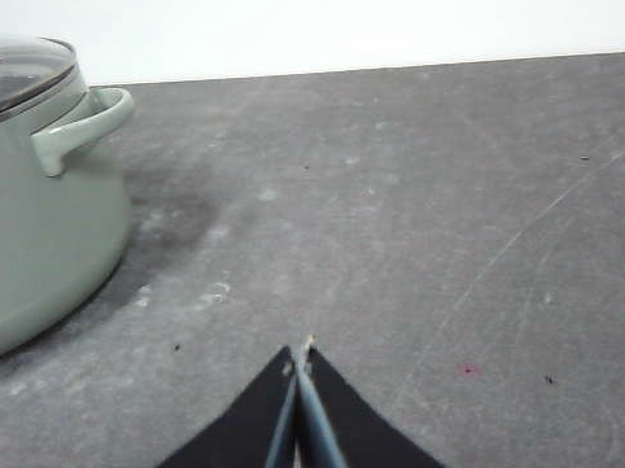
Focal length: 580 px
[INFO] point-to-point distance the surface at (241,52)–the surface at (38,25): 0.290 m
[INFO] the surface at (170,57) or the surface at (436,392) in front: the surface at (436,392)
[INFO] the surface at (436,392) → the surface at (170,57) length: 0.662 m
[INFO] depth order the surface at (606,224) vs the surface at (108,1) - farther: the surface at (108,1)
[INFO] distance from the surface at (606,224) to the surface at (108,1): 0.674 m
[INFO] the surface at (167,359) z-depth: 0.321 m
